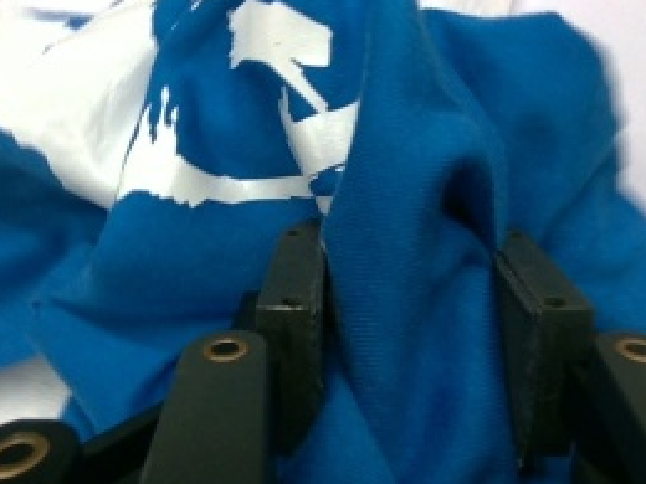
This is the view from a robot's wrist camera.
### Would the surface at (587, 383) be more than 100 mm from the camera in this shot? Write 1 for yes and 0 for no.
0

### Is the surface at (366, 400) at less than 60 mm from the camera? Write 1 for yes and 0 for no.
0

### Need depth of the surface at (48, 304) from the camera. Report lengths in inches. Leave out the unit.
4.5

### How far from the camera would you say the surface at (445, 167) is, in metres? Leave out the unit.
0.088

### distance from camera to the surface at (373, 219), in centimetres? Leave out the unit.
8.8

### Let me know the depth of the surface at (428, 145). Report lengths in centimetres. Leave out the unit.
8.8

